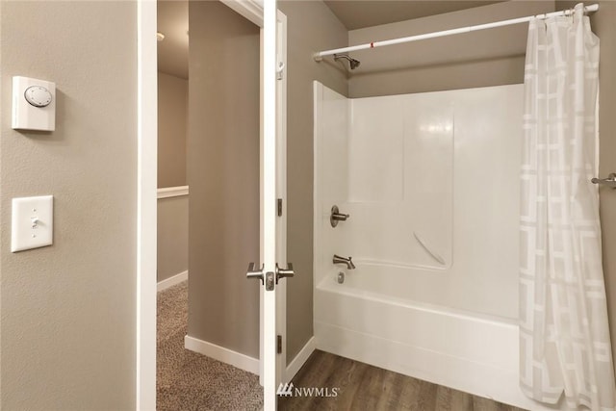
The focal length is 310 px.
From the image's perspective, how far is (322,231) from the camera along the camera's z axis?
2211 millimetres

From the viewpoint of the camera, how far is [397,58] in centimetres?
251

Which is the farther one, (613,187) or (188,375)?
(188,375)

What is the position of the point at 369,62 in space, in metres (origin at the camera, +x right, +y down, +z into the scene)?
(0.51, -1.20, 2.60)

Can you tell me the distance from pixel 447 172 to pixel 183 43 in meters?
2.53

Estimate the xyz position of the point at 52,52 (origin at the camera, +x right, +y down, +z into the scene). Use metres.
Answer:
(-0.60, -0.36, 0.74)

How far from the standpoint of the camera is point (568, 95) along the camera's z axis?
1473mm

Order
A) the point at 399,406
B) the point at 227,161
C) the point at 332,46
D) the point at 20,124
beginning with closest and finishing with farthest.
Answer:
the point at 20,124, the point at 399,406, the point at 227,161, the point at 332,46

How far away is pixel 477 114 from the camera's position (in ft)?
7.19

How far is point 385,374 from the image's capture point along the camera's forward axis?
74.1 inches

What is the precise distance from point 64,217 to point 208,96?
1.40m

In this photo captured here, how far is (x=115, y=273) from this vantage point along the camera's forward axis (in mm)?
884

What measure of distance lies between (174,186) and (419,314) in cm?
289

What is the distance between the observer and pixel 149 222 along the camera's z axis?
96 cm

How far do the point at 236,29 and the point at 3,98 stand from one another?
145 cm

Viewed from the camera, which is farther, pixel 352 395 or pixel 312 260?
pixel 312 260

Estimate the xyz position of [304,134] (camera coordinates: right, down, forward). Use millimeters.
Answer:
(-21, -452, 1974)

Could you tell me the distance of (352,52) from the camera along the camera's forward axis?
2.62 m

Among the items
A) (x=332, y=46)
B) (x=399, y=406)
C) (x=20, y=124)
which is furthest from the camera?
(x=332, y=46)

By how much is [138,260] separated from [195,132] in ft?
4.25

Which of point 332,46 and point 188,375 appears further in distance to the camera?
point 332,46

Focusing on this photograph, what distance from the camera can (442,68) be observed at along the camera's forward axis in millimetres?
2381

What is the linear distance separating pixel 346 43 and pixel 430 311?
218 cm
